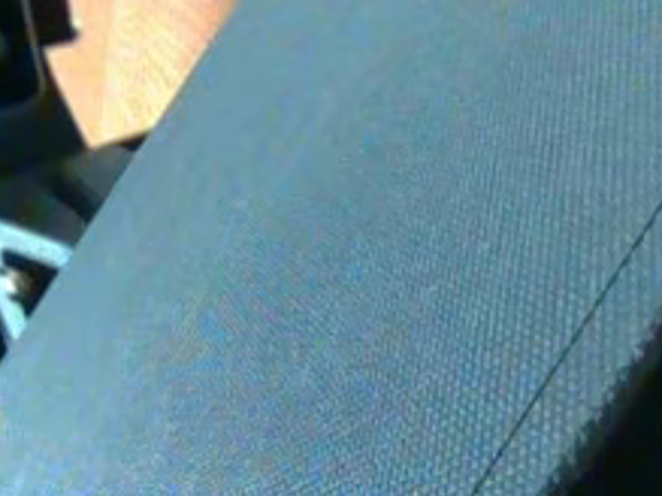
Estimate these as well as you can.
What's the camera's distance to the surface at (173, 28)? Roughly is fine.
From where the picture was taken, the surface at (173, 28) is about 580 millimetres away.

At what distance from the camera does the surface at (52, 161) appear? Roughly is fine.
The depth of the surface at (52, 161) is 315 millimetres.

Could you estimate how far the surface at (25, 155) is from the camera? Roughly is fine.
The surface at (25, 155) sits 313 millimetres from the camera.

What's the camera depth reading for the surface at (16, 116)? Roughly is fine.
From the lens, the surface at (16, 116) is about 308 millimetres away.

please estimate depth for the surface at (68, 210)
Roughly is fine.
The camera is separated from the surface at (68, 210) by 287 millimetres.

